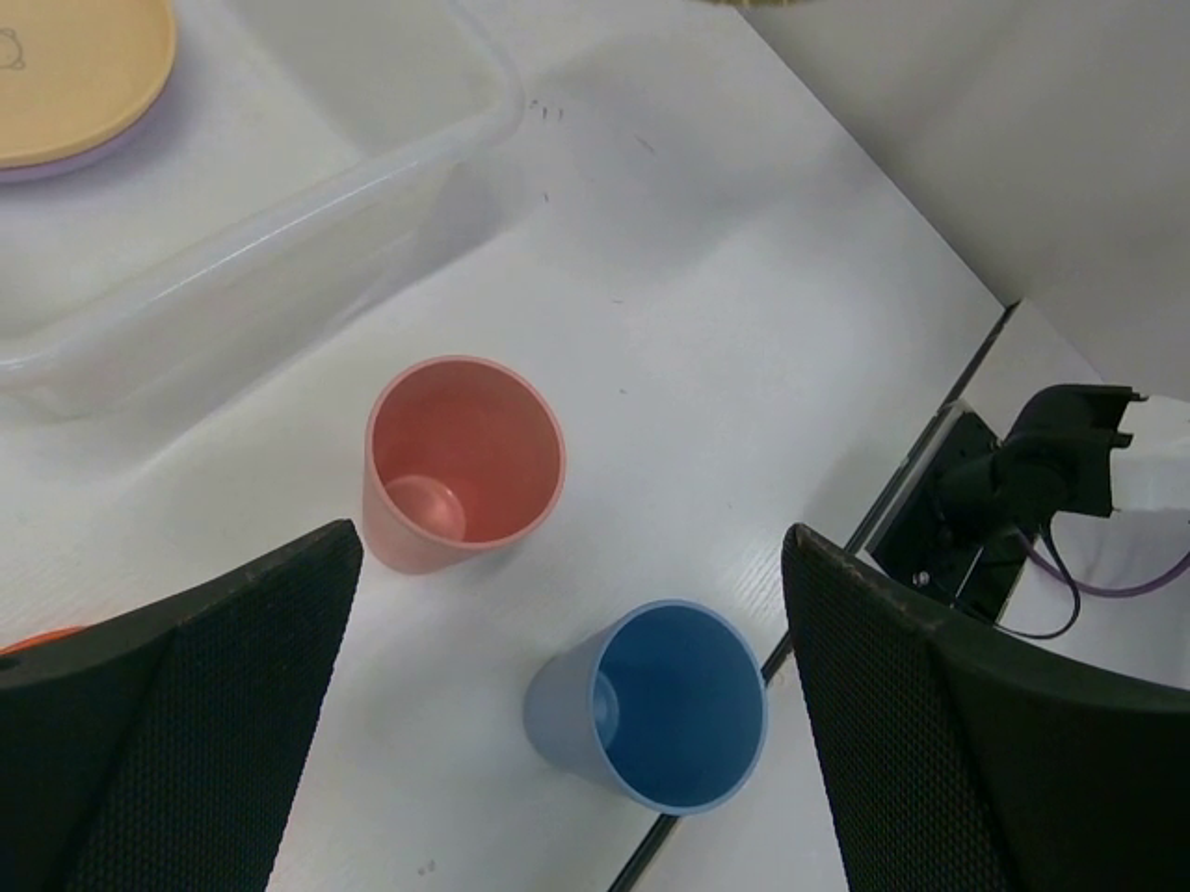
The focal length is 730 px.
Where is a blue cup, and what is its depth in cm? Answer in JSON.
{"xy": [651, 710], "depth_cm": 39.4}
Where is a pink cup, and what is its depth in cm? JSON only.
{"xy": [465, 454], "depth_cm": 39.6}
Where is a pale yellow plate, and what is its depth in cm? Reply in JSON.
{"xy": [84, 64], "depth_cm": 41.4}
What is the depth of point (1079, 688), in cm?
6.8
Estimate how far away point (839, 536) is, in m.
0.539
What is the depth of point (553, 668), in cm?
37.4
